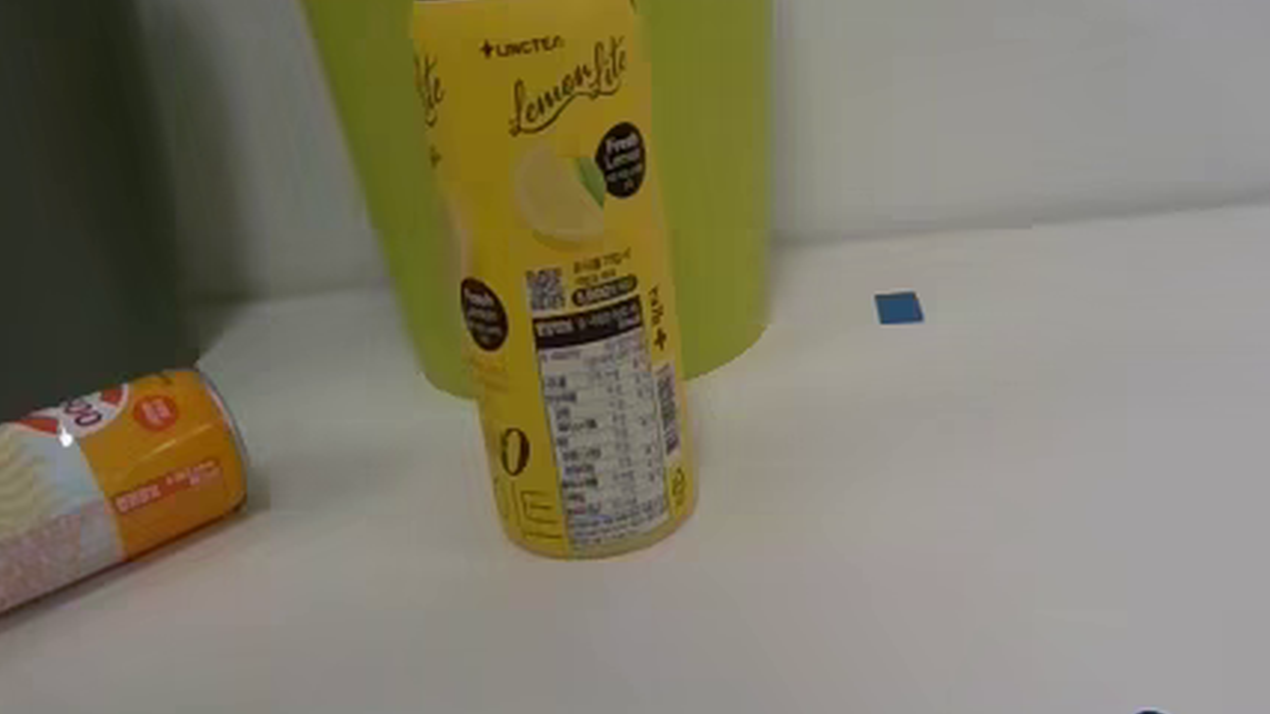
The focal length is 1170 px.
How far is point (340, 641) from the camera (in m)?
0.33
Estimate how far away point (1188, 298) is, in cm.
49.4
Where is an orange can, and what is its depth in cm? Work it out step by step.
Position in the image: (102, 486)
Edge pixels: (60, 406), (125, 560)
Apparent span = sqrt((125 - 60)**2 + (560 - 406)**2) = 167 px
Physical span ~ 5.2 cm
Distance from the camera = focal length * physical span / apparent span = 1170 * 5.2 / 167 = 36.4 cm
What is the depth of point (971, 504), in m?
0.36
